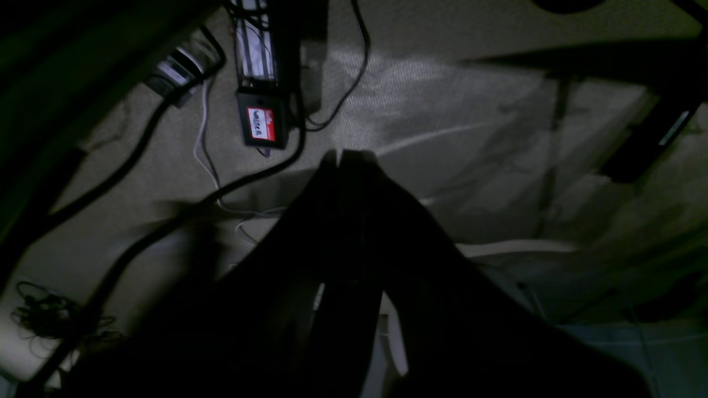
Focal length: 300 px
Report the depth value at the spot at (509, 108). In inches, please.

Approx. 26.7 in.

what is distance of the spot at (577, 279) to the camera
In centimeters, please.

Approx. 120.3 cm.

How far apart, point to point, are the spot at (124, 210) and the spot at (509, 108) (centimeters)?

Approx. 111.7 cm.

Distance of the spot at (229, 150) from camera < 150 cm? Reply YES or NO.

YES.

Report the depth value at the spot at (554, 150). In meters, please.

Approx. 0.762 m.

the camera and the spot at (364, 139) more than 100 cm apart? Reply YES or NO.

NO.

